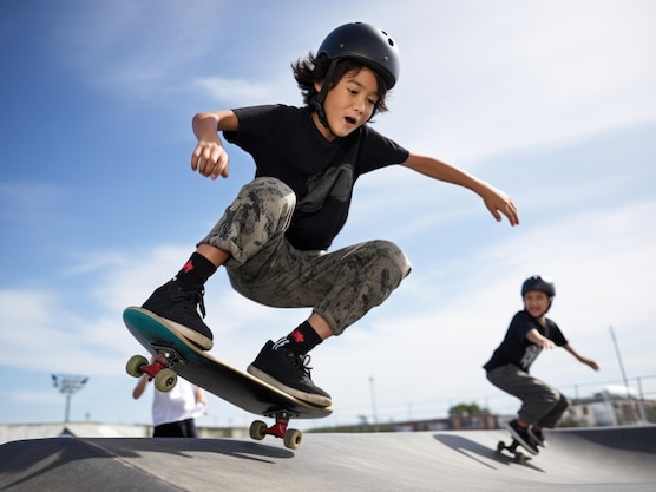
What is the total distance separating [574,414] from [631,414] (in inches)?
414

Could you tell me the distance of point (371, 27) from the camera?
2.86 m

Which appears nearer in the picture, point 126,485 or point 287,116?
point 126,485

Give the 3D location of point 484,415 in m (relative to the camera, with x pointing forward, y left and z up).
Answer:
(24.82, -7.32, -7.96)

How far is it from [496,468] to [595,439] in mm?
2944

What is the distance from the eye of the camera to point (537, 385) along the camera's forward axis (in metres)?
5.61

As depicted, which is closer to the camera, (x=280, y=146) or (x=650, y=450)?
(x=280, y=146)

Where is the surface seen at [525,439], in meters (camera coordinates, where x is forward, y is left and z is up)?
(5.49, -2.04, -2.00)

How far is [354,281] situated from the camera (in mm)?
2701

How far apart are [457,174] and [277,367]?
5.65ft

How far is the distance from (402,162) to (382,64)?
2.44ft

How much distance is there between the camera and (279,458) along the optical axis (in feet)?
7.88

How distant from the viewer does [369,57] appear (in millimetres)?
2744

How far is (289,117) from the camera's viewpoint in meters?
2.86

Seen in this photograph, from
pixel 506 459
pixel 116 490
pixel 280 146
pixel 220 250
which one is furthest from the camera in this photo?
pixel 506 459

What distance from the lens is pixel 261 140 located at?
2.79 metres

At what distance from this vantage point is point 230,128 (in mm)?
2662

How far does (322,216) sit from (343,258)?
0.26 metres

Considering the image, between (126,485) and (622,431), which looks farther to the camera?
(622,431)

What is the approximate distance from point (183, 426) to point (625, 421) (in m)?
15.7

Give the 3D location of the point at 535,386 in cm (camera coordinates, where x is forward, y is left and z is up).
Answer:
(560, -218, -148)

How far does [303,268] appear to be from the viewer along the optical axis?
9.59 feet

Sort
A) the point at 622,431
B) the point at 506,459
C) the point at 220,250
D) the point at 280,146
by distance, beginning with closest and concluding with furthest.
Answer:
the point at 220,250 < the point at 280,146 < the point at 506,459 < the point at 622,431
